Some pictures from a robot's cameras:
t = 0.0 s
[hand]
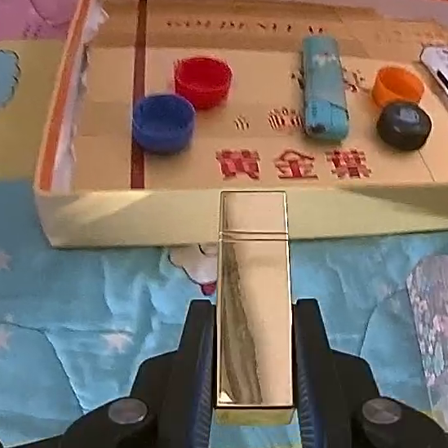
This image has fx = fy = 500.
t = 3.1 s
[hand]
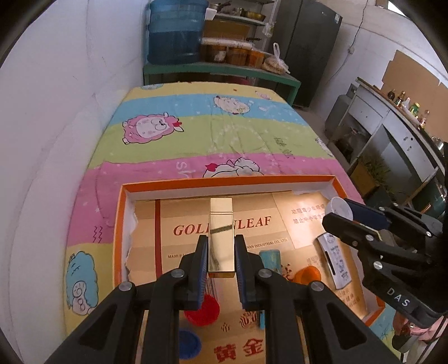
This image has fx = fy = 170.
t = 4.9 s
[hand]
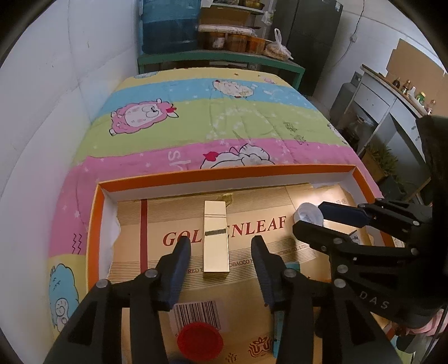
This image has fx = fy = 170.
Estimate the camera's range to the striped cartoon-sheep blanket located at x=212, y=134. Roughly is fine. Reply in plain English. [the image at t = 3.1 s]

About 29 cm.

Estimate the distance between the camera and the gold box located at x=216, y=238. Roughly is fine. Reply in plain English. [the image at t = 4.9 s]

Depth: 12 cm.

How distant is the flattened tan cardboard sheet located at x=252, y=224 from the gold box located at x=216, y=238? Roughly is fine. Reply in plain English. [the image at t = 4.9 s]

About 4 cm.

